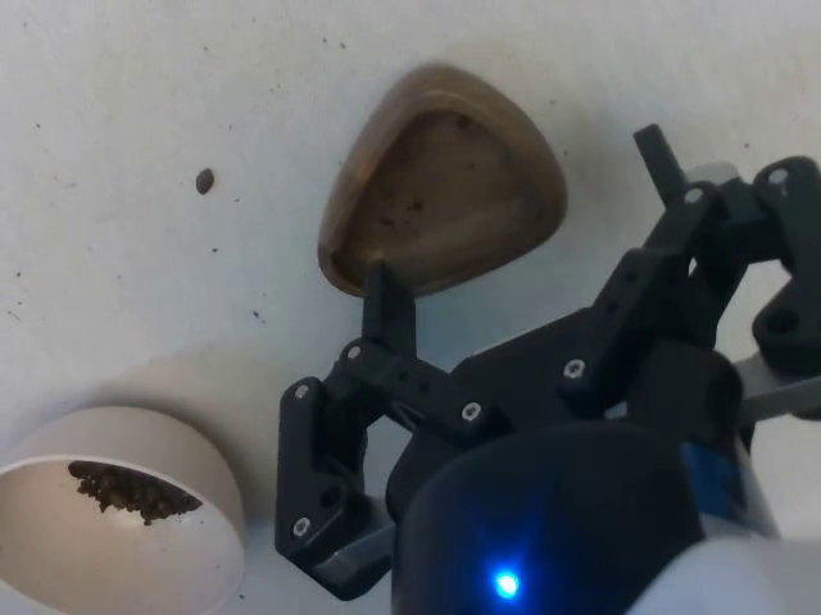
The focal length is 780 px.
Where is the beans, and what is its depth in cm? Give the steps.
Location: (128, 488)
Edges: (71, 476), (186, 512)
Span in pixels = sqrt((186 - 71)^2 + (512 - 476)^2) = 121 px
Actual span ≈ 5.6 cm
Distance from the camera = focal length * actual span / span in pixels = 780 * 5.6 / 121 = 36.1 cm
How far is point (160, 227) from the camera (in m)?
0.30
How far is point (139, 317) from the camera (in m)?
0.33
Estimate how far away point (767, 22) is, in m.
0.25
